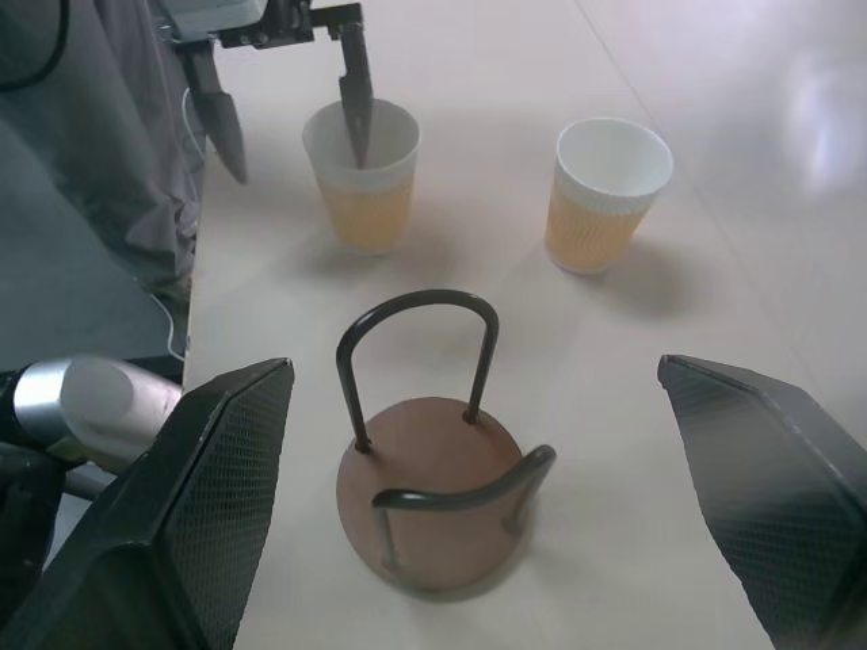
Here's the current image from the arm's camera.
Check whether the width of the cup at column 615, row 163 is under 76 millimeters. yep
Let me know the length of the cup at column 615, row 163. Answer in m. 0.099 meters
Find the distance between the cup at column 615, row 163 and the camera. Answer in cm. 35.2 centimeters
